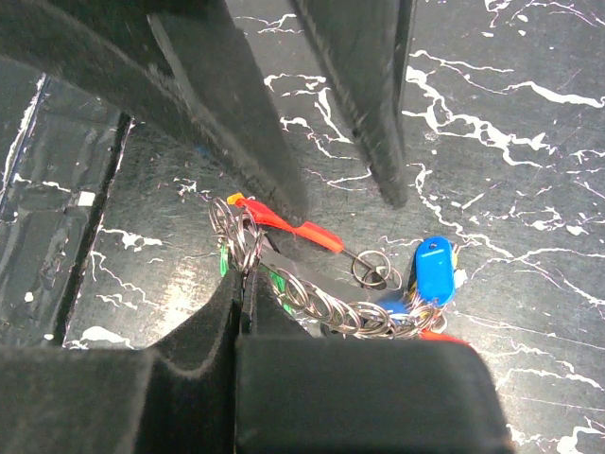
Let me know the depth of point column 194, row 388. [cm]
It's roughly 4.4 centimetres from the lens.

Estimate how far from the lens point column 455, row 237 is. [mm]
273 millimetres from the camera.

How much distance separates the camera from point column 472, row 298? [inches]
Depth: 10.5 inches.

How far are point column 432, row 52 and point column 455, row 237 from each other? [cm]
Somewhere around 13.3 centimetres.

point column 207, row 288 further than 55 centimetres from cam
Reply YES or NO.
NO

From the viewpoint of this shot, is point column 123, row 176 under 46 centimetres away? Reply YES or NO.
YES

